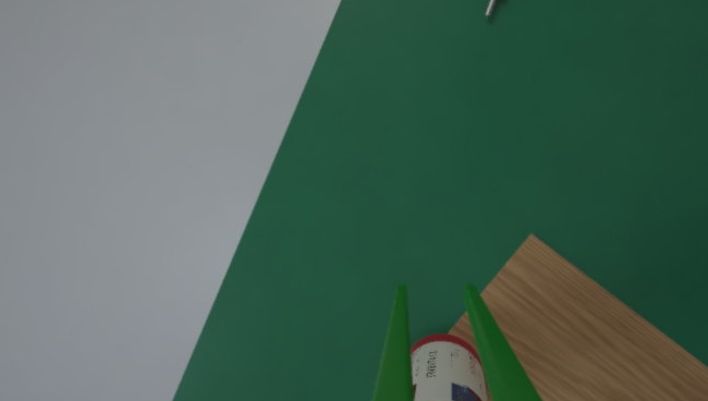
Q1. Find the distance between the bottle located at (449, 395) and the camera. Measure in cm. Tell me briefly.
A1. From where the picture was taken, the bottle located at (449, 395) is about 30.0cm away.

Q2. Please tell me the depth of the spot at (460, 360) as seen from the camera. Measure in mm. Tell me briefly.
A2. In camera coordinates, the spot at (460, 360) has a depth of 350mm.

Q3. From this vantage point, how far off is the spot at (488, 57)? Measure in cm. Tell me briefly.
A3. Relative to the camera, the spot at (488, 57) sits at a depth of 35.8cm.

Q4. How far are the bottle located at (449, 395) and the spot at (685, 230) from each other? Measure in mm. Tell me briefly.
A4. As the crow flies, the bottle located at (449, 395) to the spot at (685, 230) is 212mm.

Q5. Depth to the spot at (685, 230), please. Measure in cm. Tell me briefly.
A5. Along the camera's viewing axis, the spot at (685, 230) is 34.7cm out.

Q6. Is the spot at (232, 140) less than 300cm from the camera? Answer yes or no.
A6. Yes.

